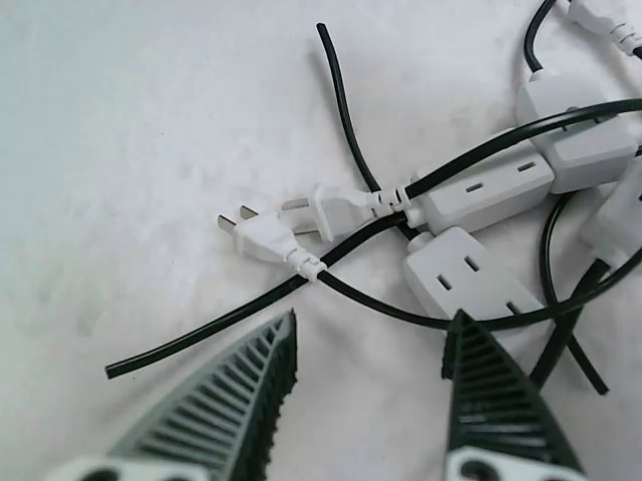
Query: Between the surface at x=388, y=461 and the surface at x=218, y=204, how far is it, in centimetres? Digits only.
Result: 11.6
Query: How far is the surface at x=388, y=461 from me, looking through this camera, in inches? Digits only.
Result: 5.8
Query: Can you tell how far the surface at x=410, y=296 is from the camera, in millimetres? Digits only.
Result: 166
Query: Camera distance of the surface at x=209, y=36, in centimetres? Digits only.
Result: 21.7
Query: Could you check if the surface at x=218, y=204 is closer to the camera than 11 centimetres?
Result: No
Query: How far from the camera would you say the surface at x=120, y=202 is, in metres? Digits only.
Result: 0.199
